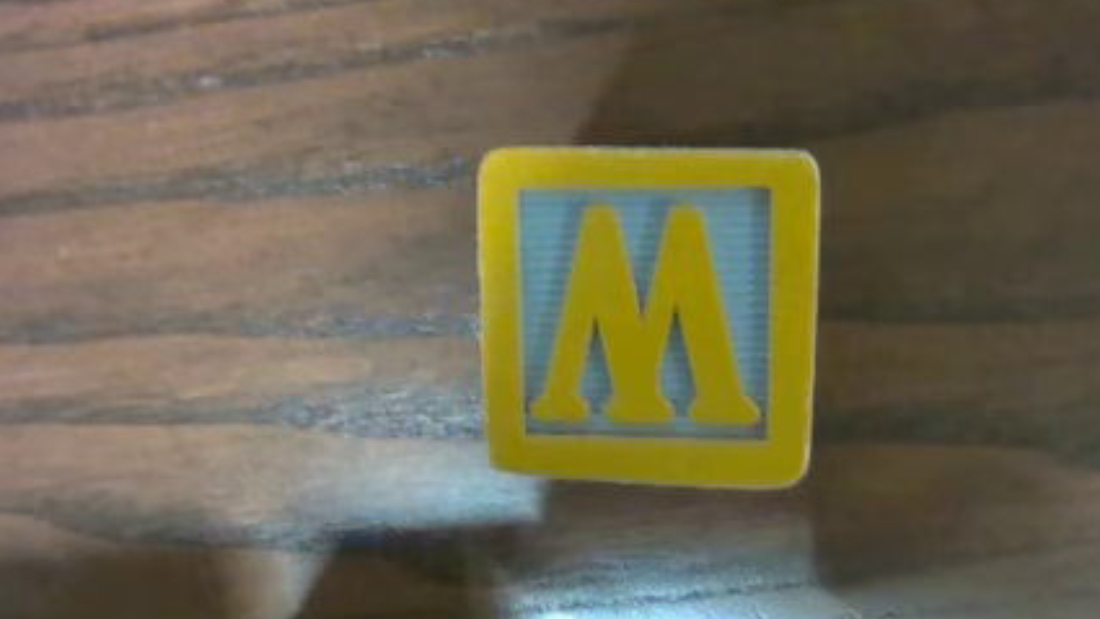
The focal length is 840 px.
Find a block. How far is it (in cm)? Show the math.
Pixel: (645, 247)
Edge pixels: (482, 317), (814, 317)
Size in the image = 814 - 482 = 332 px
Real size ≈ 3.0 cm
Depth = focal length × real size / size in the image = 840 × 3.0 / 332 = 7.6 cm
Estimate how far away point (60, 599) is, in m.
0.12
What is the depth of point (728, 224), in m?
0.07
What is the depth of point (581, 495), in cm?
11.1
